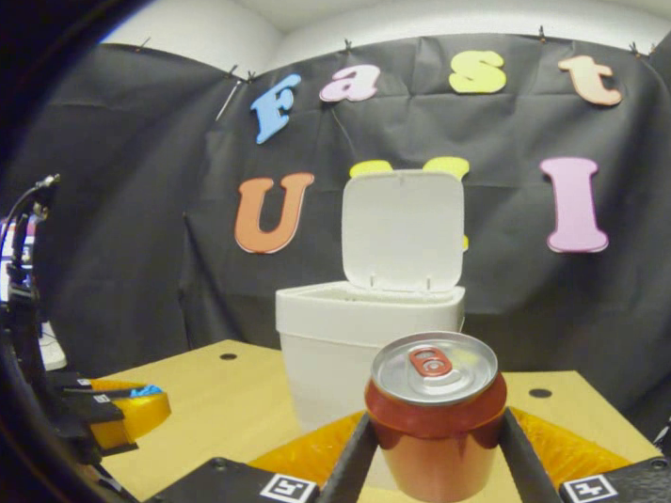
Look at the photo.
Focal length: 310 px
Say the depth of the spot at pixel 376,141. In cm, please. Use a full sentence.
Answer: The camera is separated from the spot at pixel 376,141 by 87.4 cm.
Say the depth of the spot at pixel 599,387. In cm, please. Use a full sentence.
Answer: The camera is separated from the spot at pixel 599,387 by 47.6 cm.
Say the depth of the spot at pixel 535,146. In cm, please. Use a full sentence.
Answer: The camera is separated from the spot at pixel 535,146 by 64.3 cm.
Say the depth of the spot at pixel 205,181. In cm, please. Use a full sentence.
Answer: The camera is separated from the spot at pixel 205,181 by 115.1 cm.
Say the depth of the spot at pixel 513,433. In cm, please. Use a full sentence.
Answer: The camera is separated from the spot at pixel 513,433 by 8.4 cm.
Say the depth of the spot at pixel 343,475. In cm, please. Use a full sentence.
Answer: The camera is separated from the spot at pixel 343,475 by 7.5 cm.
